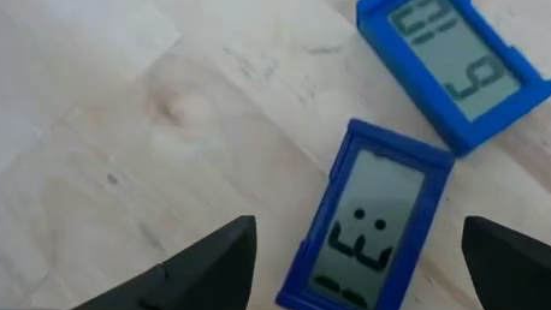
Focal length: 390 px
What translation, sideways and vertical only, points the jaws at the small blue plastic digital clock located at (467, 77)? Right by 3.7 centimetres, then up by 3.8 centimetres
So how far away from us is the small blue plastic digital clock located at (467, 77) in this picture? 12.5 centimetres
